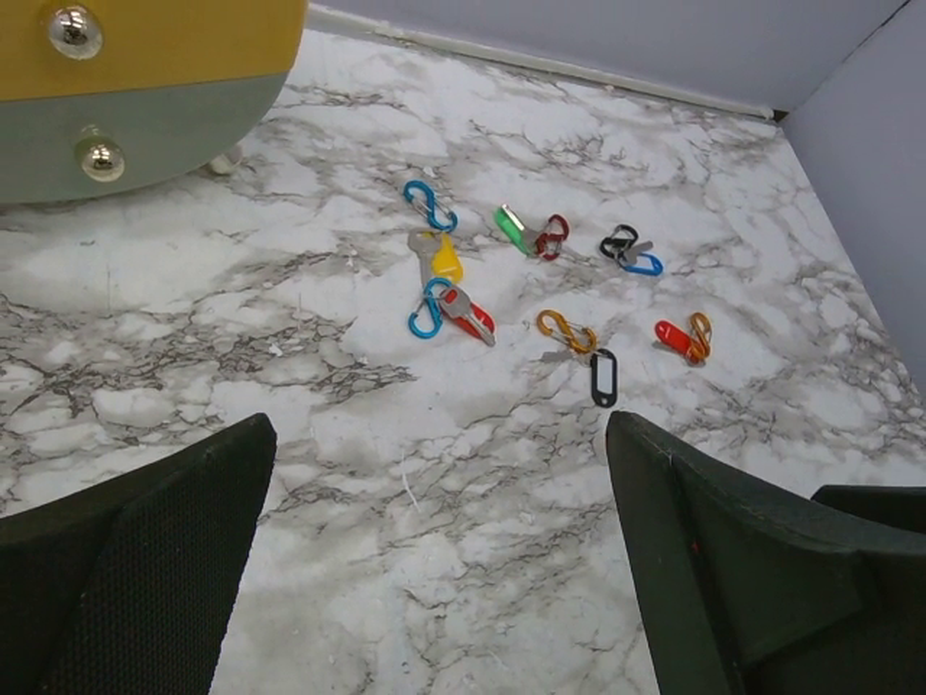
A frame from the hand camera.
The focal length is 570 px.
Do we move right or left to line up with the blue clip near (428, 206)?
Left!
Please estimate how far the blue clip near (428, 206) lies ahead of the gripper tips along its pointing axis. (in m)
Estimated 0.292 m.
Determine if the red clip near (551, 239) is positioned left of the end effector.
No.
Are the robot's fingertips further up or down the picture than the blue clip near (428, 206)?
In the picture, the robot's fingertips appear further down.
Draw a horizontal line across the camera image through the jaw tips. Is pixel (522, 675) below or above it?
In the camera image, pixel (522, 675) is below the jaw tips.
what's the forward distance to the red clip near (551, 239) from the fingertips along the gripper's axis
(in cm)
Approx. 29.9 cm.
